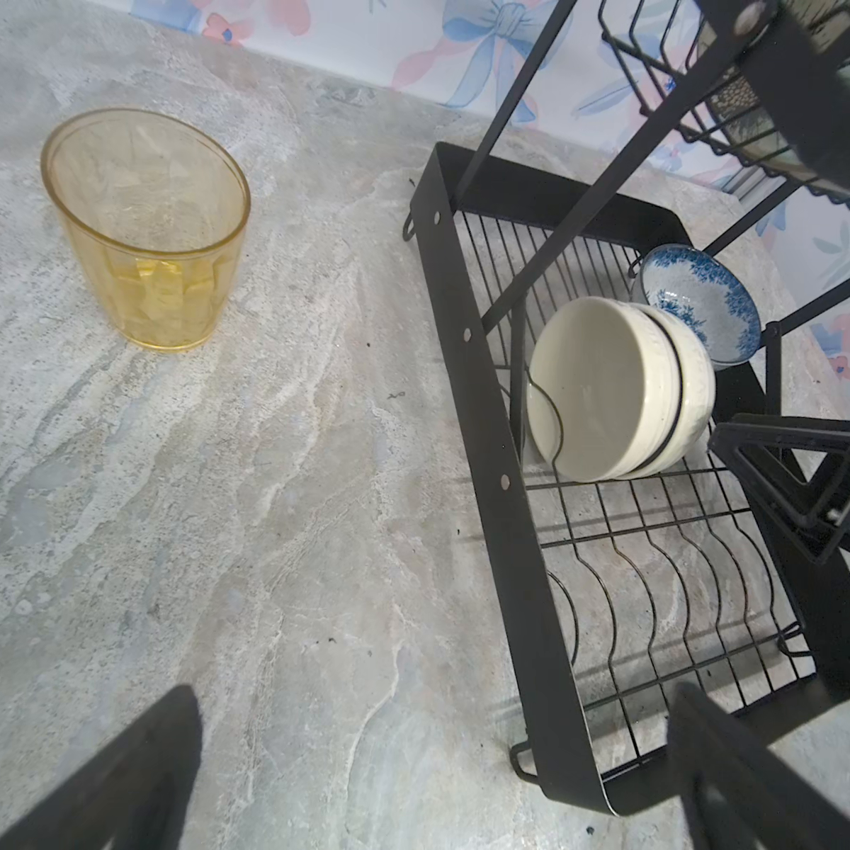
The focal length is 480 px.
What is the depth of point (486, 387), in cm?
29.0
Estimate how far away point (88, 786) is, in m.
0.07
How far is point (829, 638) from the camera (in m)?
0.36
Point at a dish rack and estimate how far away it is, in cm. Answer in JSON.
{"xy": [655, 591], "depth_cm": 36.4}
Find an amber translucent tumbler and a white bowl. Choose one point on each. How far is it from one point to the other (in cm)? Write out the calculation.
Amber translucent tumbler: pixel (164, 255), depth ~ 20.6 cm
White bowl: pixel (603, 379), depth ~ 30.8 cm
Gap in the image plane ~ 22.9 cm
Depth gap = 30.8 - 20.6 = 10.2 cm
Distance = sqrt(gap in the image plane**2 + depth gap**2) = sqrt(22.9**2 + 10.2**2) = 25.1 cm
